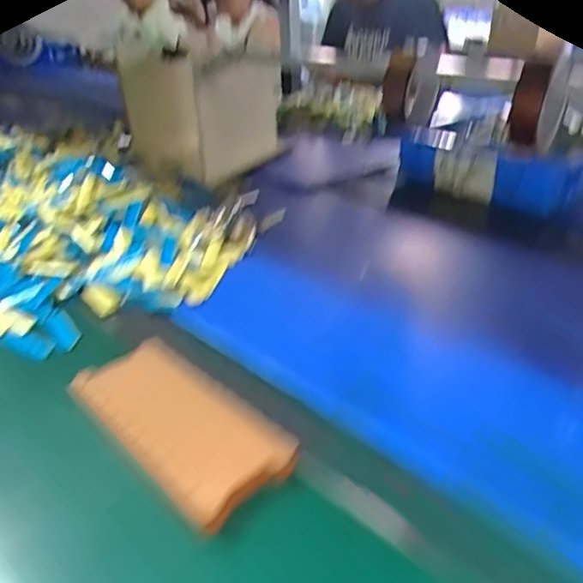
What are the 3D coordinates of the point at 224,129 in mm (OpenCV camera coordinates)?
(-116, -280, 944)

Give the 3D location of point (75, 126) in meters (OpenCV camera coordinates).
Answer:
(-0.452, -0.346, 1.149)

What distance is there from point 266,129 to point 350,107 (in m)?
0.405

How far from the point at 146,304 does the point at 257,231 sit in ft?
0.725

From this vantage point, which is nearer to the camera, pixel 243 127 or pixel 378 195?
pixel 378 195

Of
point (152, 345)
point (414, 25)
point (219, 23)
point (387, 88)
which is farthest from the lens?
point (219, 23)

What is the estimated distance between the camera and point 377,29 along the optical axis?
192.9 centimetres

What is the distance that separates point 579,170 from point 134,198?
60.9cm

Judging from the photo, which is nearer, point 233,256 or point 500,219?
point 233,256

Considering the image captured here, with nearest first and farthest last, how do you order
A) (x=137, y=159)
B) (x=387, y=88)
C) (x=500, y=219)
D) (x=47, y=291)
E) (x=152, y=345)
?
(x=152, y=345) → (x=47, y=291) → (x=387, y=88) → (x=500, y=219) → (x=137, y=159)

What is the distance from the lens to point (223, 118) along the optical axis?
3.089ft

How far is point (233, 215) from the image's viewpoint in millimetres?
773

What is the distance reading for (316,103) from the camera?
1.388 meters

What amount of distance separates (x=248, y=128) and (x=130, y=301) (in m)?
0.539

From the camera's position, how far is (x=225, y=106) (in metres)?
0.945

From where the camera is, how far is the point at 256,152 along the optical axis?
1024mm

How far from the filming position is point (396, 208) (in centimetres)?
83.2

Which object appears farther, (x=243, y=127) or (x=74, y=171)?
(x=243, y=127)

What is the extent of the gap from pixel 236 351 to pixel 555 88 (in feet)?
1.461

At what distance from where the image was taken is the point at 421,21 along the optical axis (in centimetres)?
186.2

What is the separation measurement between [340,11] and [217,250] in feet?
5.782

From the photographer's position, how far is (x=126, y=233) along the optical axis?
679mm

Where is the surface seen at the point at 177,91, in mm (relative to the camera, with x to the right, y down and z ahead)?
(-185, -325, 891)
